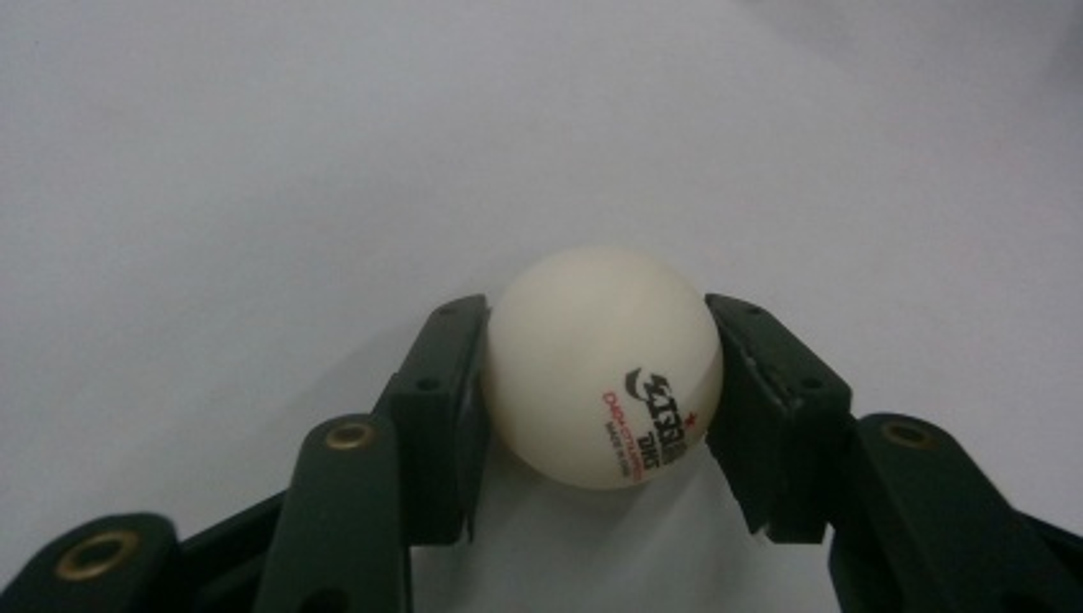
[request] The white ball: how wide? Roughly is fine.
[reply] 34mm wide.
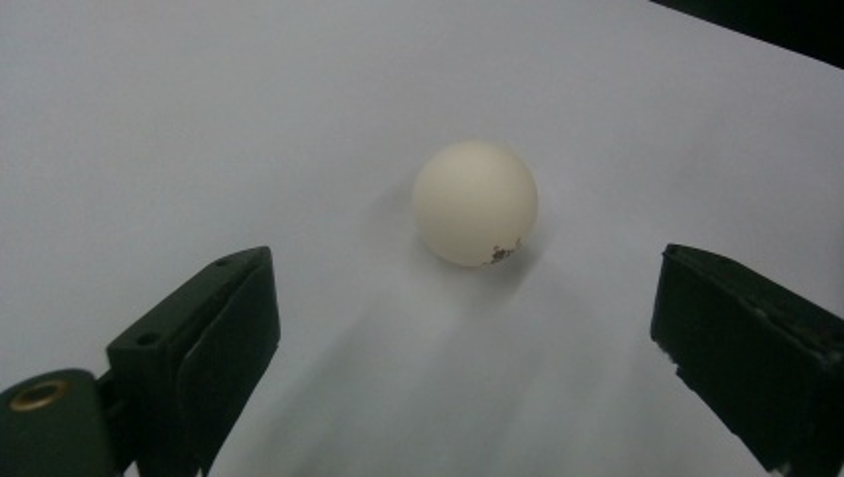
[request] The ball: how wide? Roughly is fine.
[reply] 38mm wide.
